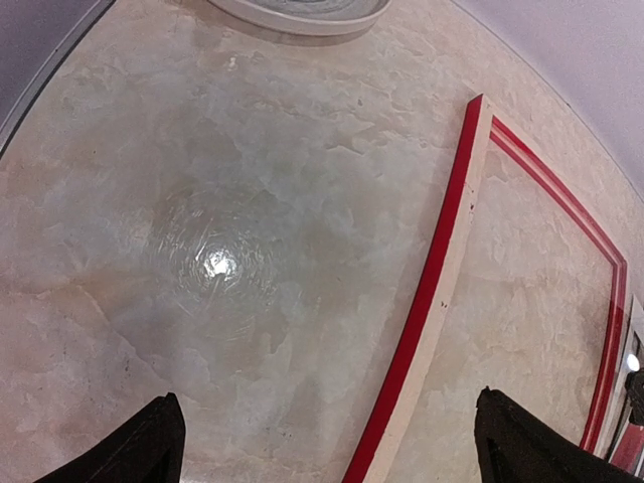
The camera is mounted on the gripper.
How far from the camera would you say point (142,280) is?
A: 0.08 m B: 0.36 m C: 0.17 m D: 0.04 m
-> C
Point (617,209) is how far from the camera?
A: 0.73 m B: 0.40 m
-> B
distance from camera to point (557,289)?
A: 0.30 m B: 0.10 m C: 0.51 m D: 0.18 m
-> A
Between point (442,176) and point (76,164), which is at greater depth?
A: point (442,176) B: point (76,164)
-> A
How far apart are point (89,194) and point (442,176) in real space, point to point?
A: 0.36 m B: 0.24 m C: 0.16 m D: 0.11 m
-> B
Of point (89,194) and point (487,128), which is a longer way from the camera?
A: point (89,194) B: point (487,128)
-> B
